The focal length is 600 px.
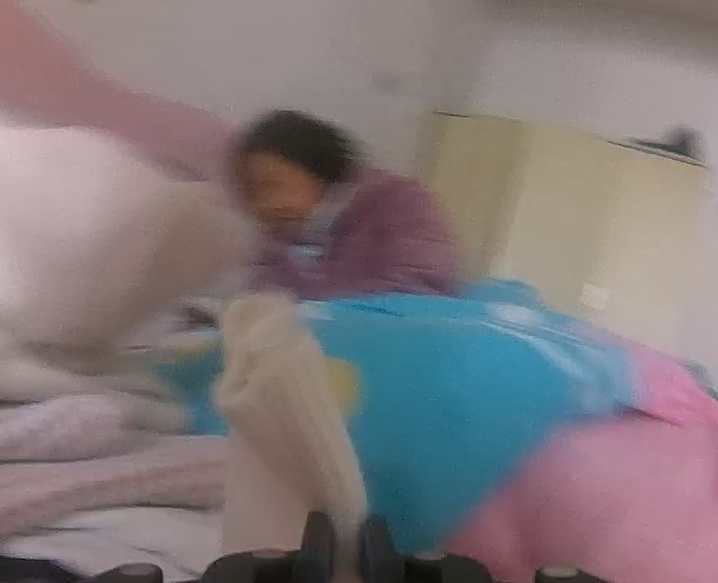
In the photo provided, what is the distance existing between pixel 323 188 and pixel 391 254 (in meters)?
0.233

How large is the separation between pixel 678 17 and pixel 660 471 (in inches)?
114.38

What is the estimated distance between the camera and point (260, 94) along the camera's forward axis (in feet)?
5.374

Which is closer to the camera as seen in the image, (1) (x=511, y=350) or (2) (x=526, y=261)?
(1) (x=511, y=350)

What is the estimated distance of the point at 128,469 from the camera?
28.9 cm

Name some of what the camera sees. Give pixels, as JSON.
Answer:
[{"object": "cream knit sleeve", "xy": [287, 399]}]

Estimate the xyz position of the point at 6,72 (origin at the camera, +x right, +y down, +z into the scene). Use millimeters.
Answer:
(-579, -392, 840)

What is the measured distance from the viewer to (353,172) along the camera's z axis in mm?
1149

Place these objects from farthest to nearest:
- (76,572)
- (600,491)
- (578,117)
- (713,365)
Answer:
(578,117), (713,365), (600,491), (76,572)

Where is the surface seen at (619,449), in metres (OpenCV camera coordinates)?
(0.203, 0.116, 0.424)

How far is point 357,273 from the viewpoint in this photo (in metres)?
1.024

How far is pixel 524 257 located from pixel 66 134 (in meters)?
2.154

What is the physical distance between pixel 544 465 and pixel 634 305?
1.893 meters

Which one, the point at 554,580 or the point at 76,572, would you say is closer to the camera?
the point at 554,580

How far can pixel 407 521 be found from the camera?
0.423 meters

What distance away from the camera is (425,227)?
3.318 ft

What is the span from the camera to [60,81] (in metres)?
0.958

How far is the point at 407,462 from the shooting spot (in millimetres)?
427
